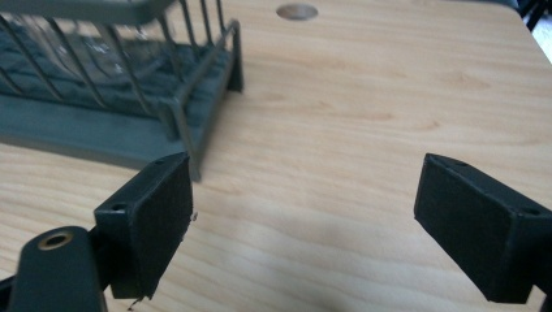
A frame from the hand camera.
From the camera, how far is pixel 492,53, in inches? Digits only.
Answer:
10.7
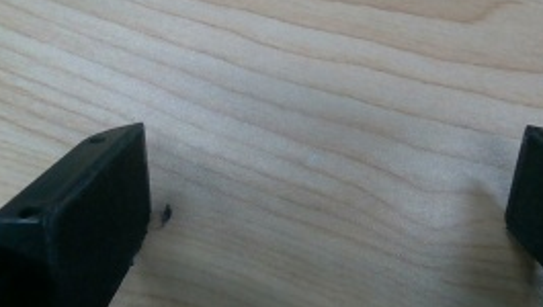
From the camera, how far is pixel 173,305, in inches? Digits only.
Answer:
3.8
